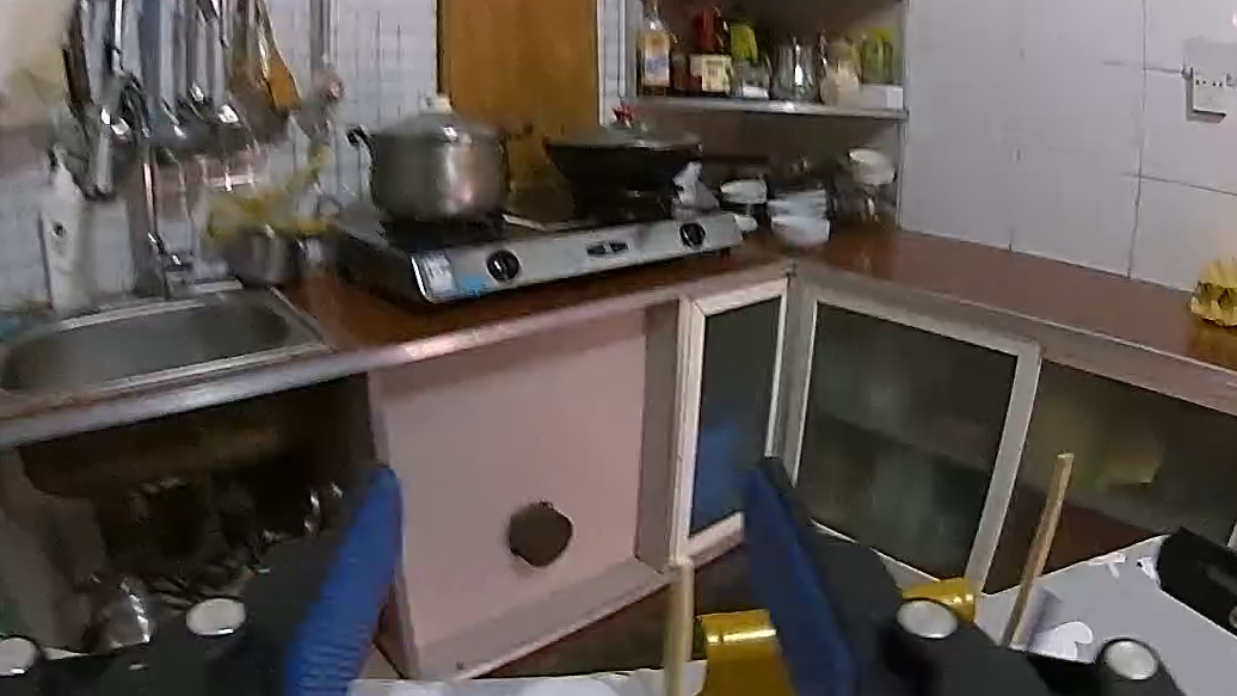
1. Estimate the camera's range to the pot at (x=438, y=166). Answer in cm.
approx. 117.1 centimeters
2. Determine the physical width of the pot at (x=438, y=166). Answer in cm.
approx. 24.2 centimeters
